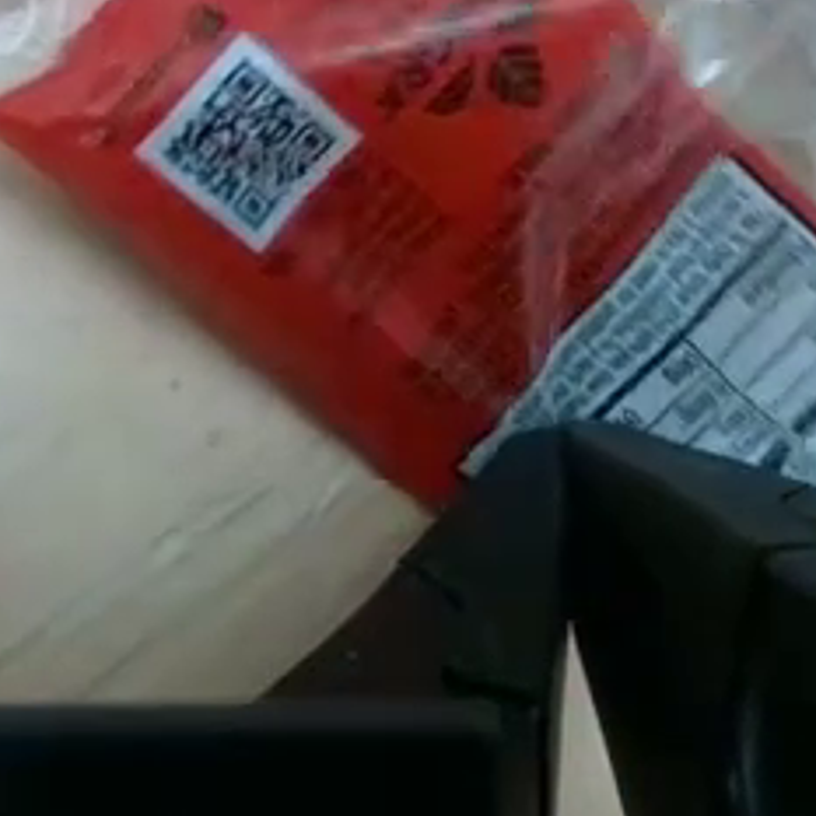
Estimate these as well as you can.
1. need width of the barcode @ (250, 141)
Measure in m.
Roughly 0.014 m
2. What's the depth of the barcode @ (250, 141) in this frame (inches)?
Roughly 4.1 in
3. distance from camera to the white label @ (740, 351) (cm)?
Roughly 11.8 cm
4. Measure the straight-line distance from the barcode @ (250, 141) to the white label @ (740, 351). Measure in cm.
Roughly 5.4 cm
